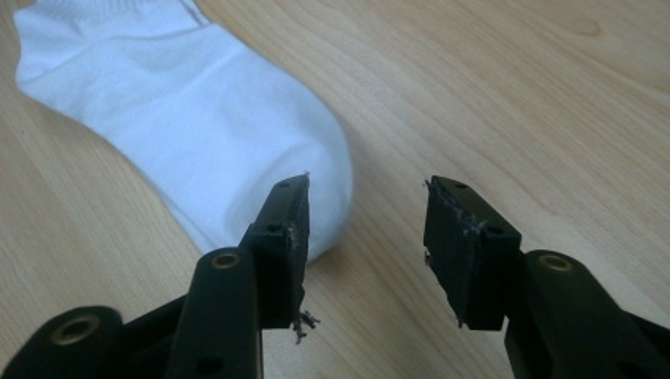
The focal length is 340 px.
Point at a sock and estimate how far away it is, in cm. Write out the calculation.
Position in the image: (217, 123)
Opposite edges: (139, 169), (247, 48)
Span in the image = sqrt((247 - 139)^2 + (169 - 48)^2) = 162 px
Real span ≈ 8.5 cm
Distance = focal length * real span / span in the image = 340 * 8.5 / 162 = 17.8 cm
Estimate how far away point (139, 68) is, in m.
0.184
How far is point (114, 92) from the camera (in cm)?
18.1
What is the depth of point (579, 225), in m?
0.159
